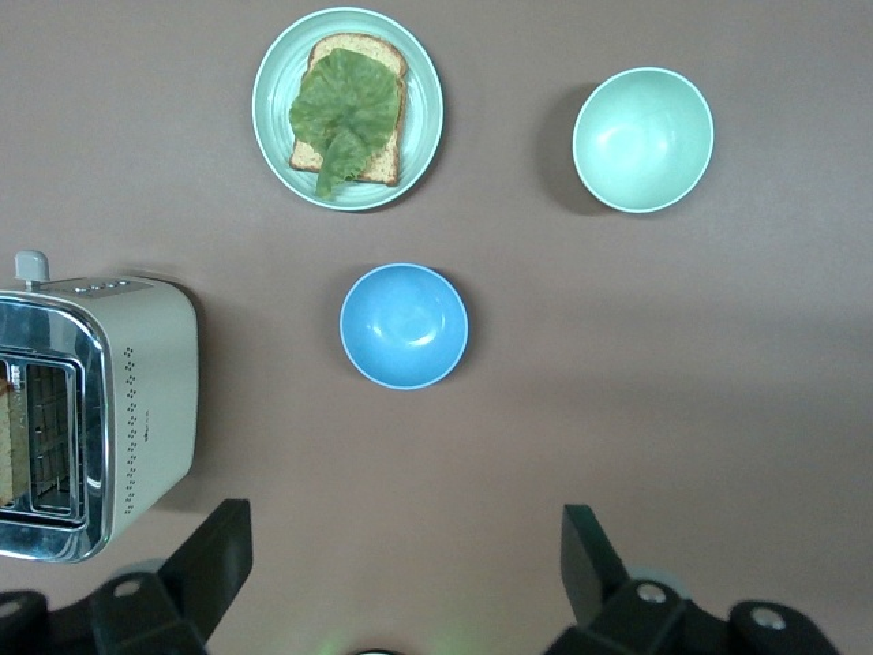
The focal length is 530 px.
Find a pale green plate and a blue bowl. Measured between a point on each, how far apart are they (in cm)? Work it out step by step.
Pale green plate: pixel (280, 74), depth ≈ 55.0 cm
Blue bowl: pixel (404, 328), depth ≈ 59.9 cm
Gap in the image plane ≈ 29.4 cm
Depth gap = 59.9 - 55.0 = 4.9 cm
Distance = sqrt(gap in the image plane^2 + depth gap^2) = sqrt(29.4^2 + 4.9^2) = 29.8 cm
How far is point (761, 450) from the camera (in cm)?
61.9
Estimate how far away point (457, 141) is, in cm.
56.8
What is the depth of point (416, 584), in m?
0.675
